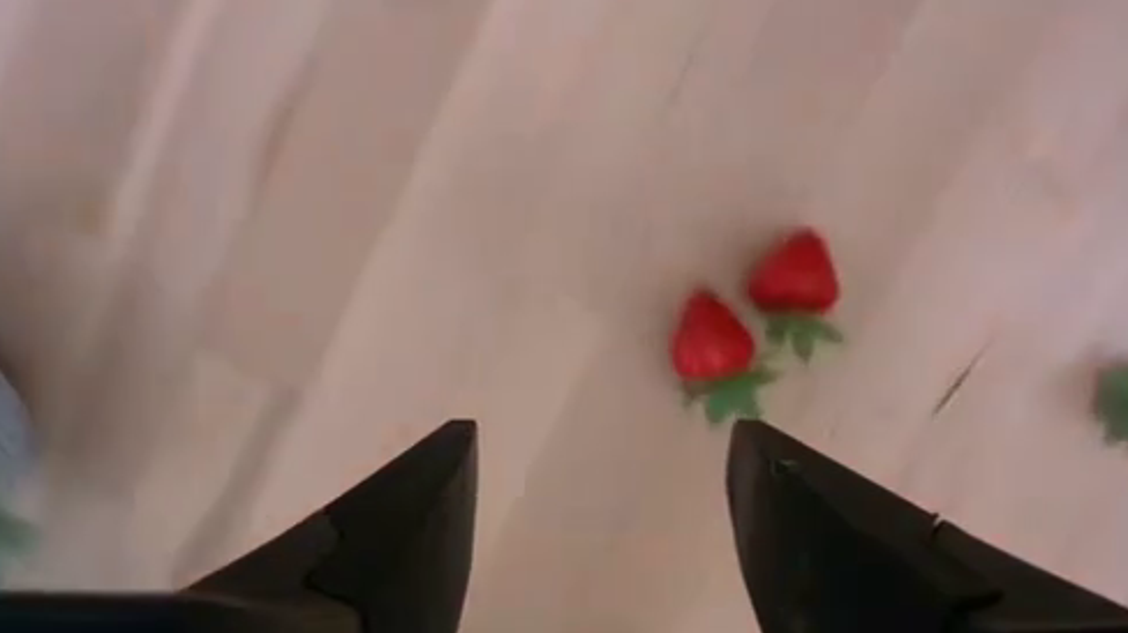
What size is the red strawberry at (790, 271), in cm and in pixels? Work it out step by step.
True size ≈ 2.9 cm
Opposite edges: (752, 271), (835, 271)
Apparent size = 835 - 752 = 83 px
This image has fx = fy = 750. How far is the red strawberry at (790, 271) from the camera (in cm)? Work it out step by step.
Distance from the camera = focal length · true size / apparent size = 750 · 2.9 / 83 = 26.2 cm
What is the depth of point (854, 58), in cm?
27.8
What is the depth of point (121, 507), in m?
0.296
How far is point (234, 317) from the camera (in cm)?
28.3
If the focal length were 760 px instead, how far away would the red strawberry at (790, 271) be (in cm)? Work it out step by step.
Distance from the camera = focal length · true size / apparent size = 760 · 2.9 / 83 = 26.6 cm
